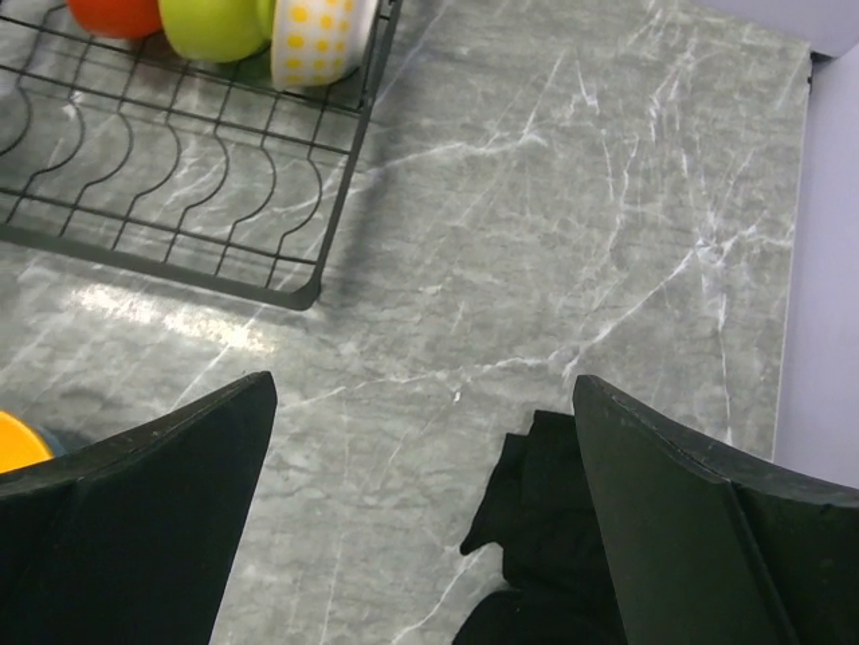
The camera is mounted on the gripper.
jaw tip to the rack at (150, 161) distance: 35.6 cm
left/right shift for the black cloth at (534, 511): 6.9 cm to the right
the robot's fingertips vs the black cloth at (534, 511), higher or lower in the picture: higher
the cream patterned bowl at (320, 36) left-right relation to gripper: left
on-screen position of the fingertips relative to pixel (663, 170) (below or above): below
